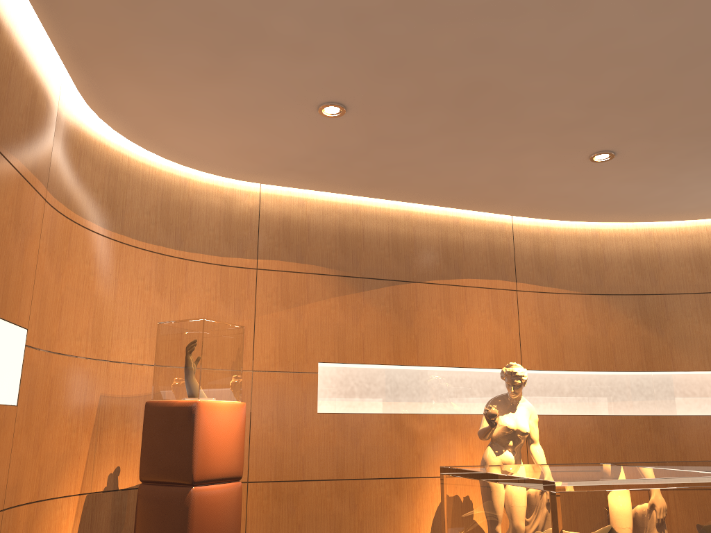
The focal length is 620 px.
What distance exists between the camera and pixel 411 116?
4.03 m

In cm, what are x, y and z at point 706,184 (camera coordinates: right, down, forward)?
(293, -69, 514)

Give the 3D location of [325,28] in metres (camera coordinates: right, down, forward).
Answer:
(-0.15, -1.21, 3.14)

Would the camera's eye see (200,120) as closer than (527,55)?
No

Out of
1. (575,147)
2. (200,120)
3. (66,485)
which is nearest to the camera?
(66,485)

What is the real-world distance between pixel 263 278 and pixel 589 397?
127 inches

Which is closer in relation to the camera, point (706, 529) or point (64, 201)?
point (706, 529)

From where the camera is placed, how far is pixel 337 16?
120 inches

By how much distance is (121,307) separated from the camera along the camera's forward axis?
4.27 m

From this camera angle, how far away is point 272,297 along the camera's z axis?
16.6 feet

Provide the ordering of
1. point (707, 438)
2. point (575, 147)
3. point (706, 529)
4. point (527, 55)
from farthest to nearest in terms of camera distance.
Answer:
point (707, 438) → point (575, 147) → point (527, 55) → point (706, 529)

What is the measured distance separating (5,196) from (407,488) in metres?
3.67

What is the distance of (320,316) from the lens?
5.15m

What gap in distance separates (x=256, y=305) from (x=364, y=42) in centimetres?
245

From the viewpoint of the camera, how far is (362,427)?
5048mm

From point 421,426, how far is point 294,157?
8.11 ft

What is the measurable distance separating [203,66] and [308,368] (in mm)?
2542

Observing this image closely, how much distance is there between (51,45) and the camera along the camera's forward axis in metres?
3.36

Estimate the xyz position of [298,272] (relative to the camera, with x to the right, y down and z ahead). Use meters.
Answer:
(-0.48, 0.05, 5.19)

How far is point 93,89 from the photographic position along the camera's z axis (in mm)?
3715

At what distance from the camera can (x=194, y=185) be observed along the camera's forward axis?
16.2ft

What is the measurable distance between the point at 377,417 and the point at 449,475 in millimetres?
3229

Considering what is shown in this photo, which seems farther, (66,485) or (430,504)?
(430,504)
